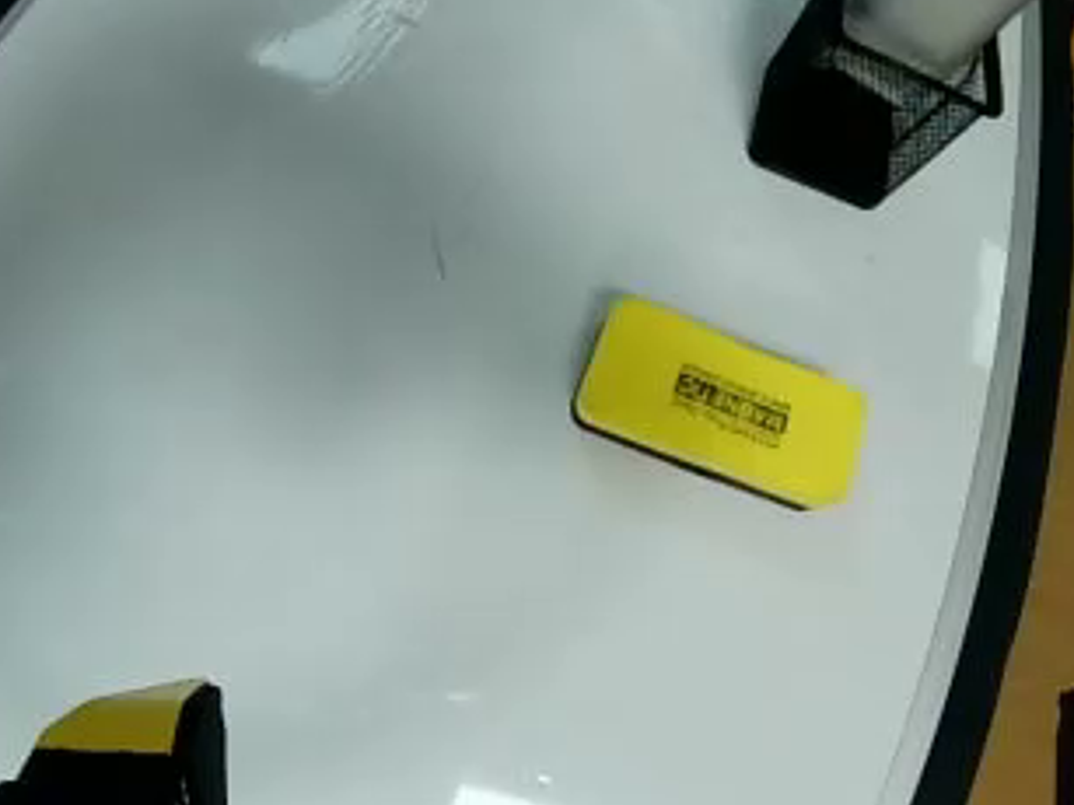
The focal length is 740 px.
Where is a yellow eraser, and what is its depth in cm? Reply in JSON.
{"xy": [673, 390], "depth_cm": 26.9}
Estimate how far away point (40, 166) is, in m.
0.251
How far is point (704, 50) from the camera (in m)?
0.347
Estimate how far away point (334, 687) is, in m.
0.236
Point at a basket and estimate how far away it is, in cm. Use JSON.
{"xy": [869, 152], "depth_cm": 33.1}
